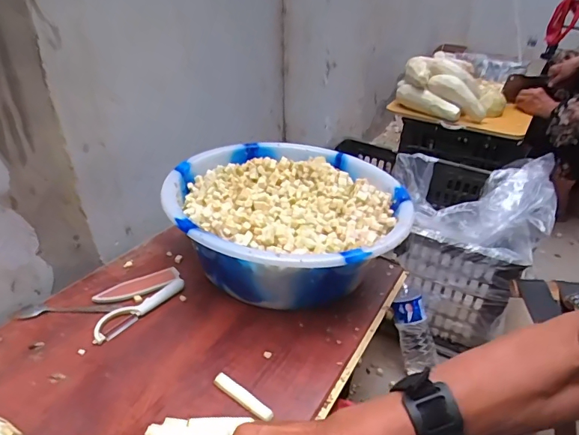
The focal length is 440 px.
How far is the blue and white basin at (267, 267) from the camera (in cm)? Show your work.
Endpoints: (161, 207), (413, 207)
Real size ≈ 39.9 cm
Size in the image = 413 - 161 = 252 px
Distance from the camera = focal length · real size / size in the image = 440 · 39.9 / 252 = 69.7 cm
